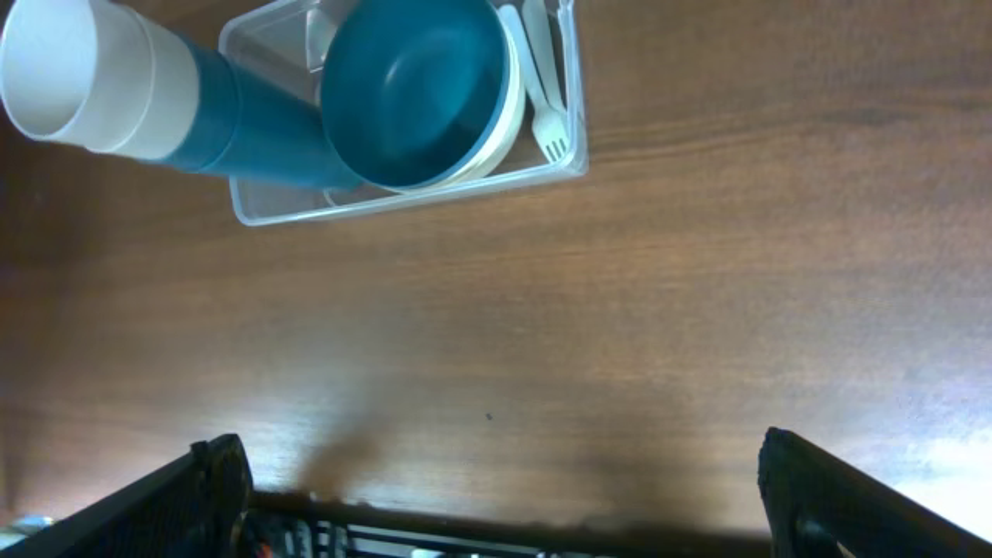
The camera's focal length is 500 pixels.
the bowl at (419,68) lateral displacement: 6.8 centimeters left
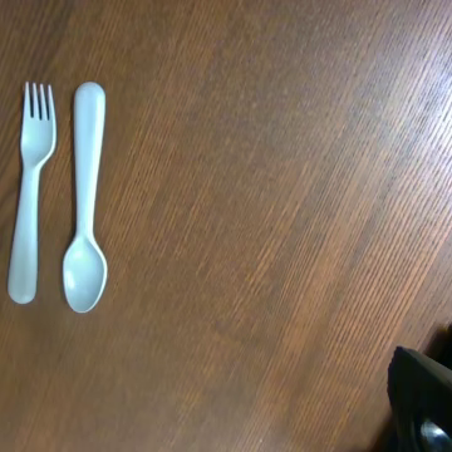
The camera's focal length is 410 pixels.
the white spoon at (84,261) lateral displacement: 6.4 centimeters left
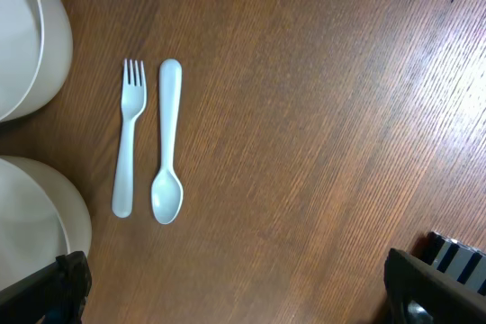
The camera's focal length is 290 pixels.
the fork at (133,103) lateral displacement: 9.7 centimeters left
